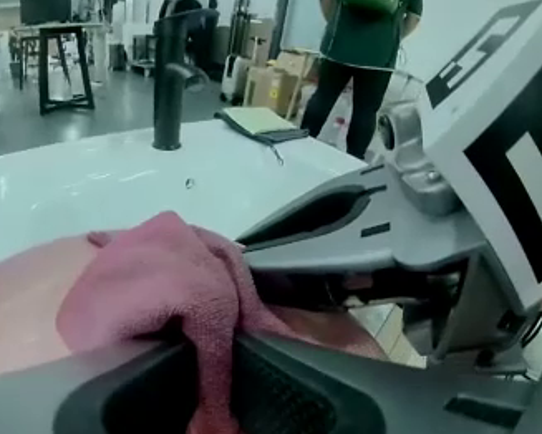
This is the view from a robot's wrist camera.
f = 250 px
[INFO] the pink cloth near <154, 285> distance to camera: 0.09 m
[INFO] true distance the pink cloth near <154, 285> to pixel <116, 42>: 5.37 m
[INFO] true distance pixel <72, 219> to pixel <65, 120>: 2.07 m
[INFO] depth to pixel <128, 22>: 3.35 m
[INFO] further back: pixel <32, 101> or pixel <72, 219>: Pixel <32, 101>
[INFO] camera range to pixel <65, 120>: 1.49 m
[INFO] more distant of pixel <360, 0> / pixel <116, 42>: Pixel <116, 42>
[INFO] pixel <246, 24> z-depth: 3.27 m
